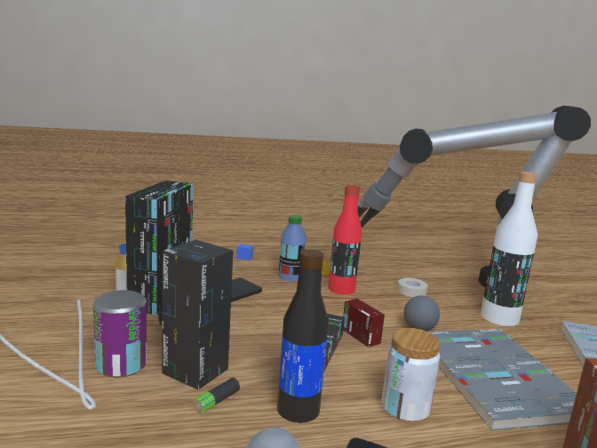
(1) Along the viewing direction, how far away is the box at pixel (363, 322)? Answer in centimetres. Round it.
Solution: Approximately 91 cm.
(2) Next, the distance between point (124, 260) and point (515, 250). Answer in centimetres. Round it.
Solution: Approximately 74 cm.
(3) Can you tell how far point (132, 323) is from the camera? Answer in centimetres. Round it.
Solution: Approximately 75 cm.
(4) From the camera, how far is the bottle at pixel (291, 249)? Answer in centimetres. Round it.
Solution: Approximately 115 cm.
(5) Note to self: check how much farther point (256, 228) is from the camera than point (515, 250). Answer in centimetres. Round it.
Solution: Approximately 54 cm.
